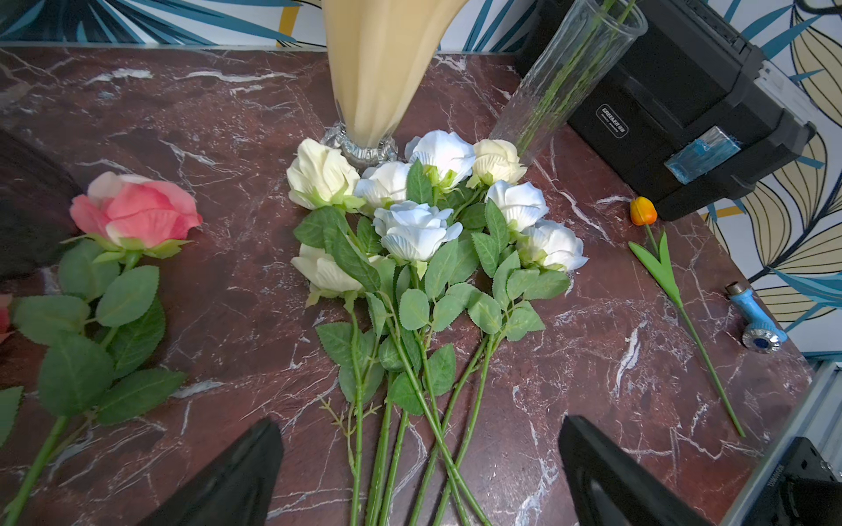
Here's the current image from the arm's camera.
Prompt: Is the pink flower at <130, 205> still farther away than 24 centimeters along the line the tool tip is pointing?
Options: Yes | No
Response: No

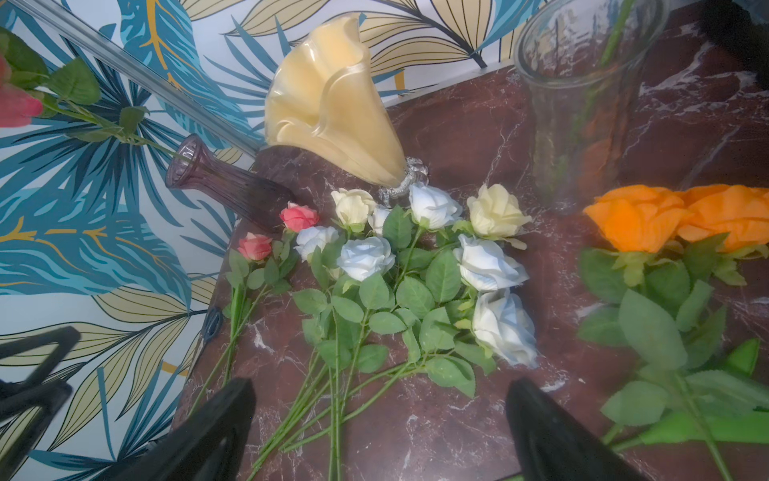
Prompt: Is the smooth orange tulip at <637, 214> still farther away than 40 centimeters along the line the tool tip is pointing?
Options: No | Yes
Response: No

